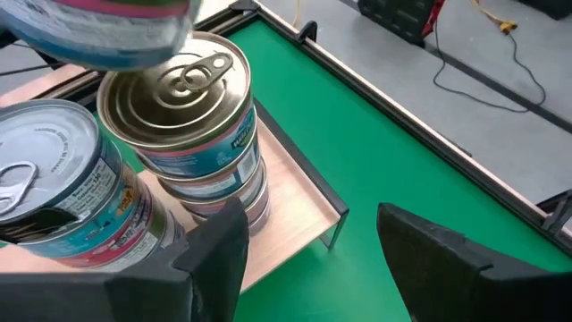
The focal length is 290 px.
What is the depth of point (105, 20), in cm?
10.1
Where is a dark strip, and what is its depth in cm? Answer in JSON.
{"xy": [541, 111], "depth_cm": 171.6}
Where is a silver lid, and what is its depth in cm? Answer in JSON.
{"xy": [48, 126], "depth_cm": 17.8}
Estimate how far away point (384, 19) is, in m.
2.088
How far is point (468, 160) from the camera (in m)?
0.524
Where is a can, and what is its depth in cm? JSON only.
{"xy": [175, 107], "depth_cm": 16.1}
